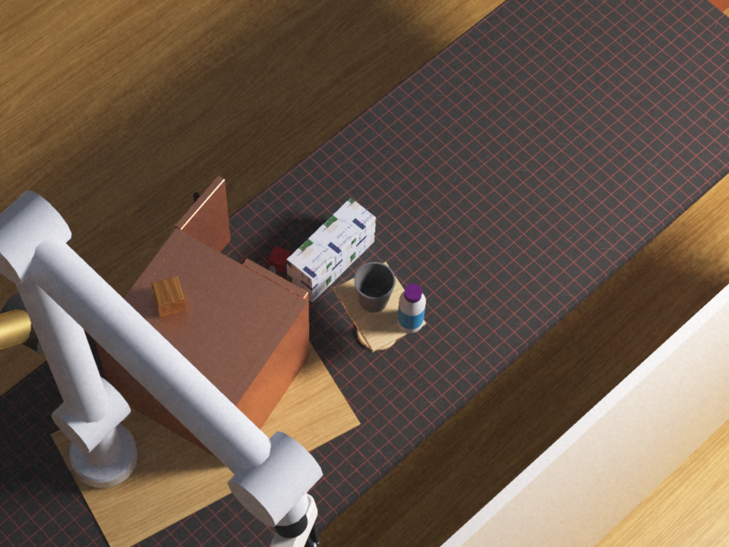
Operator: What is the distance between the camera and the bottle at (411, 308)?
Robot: Maybe 2.97 m.
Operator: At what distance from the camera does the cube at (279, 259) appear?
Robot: Close to 3.20 m.
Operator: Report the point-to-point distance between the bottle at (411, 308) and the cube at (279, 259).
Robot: About 0.33 m apart.
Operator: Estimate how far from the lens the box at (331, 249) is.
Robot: 3.14 m.
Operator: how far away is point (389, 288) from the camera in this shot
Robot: The depth is 3.04 m.
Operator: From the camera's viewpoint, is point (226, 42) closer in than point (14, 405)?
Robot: no
